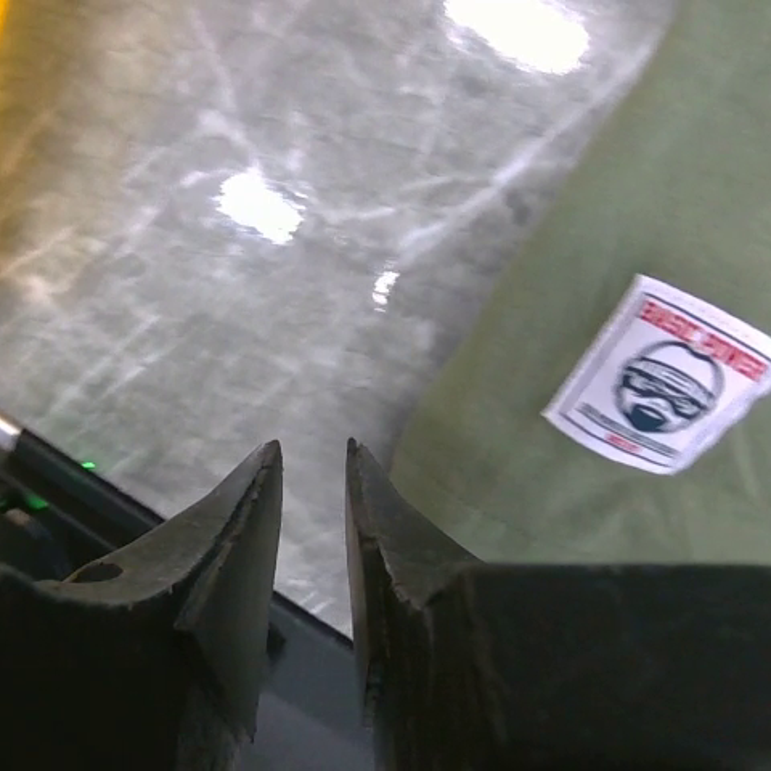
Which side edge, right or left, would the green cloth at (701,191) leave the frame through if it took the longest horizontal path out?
left
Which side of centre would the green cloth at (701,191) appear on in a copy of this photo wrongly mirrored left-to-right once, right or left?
left
